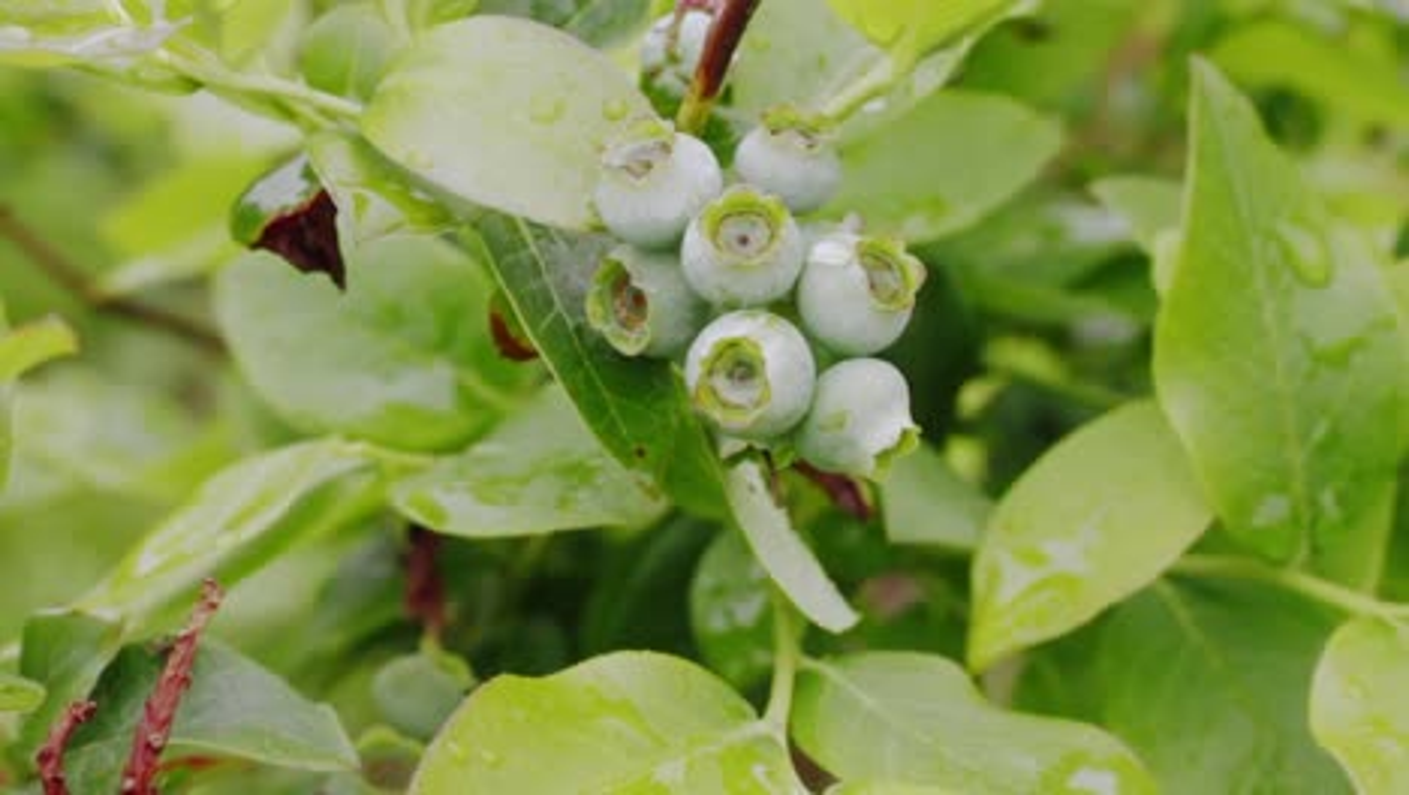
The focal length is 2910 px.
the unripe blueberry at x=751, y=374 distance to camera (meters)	0.25
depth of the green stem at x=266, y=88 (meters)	0.28
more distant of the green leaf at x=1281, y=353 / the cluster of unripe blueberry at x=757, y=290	green leaf
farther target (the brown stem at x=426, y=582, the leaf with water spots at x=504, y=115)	brown stem
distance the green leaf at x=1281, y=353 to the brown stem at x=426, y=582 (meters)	0.10
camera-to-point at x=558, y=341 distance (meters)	0.27
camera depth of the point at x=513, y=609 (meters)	0.37
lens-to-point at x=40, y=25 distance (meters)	0.27
